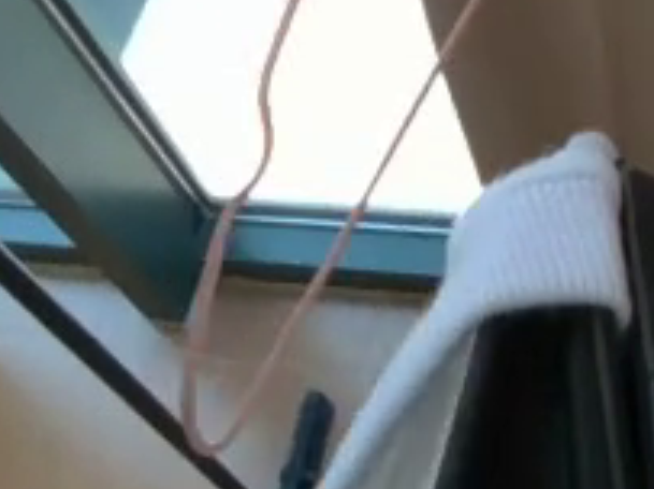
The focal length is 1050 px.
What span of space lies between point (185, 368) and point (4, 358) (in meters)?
0.320

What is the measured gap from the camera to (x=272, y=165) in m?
1.541

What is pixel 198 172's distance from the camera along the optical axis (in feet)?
5.285

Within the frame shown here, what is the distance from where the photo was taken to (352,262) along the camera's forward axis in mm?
1532

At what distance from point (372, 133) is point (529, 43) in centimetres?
62.9

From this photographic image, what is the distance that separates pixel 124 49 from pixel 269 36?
21.6 centimetres

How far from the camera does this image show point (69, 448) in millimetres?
1575

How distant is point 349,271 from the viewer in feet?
5.045

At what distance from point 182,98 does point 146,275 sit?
258 millimetres

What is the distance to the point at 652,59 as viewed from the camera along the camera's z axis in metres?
0.723

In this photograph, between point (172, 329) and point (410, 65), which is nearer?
point (410, 65)

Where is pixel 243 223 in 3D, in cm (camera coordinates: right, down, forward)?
(-11.9, -3.1, 163.5)

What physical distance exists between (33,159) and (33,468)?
1.696 feet

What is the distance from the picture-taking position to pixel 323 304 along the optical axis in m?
1.569

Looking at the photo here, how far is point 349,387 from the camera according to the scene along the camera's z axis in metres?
1.473

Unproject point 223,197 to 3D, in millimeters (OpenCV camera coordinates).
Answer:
(-149, -71, 1654)

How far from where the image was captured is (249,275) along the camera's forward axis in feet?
5.338

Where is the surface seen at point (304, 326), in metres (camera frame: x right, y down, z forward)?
(-0.026, 0.121, 1.557)

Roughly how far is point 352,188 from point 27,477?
2.026ft
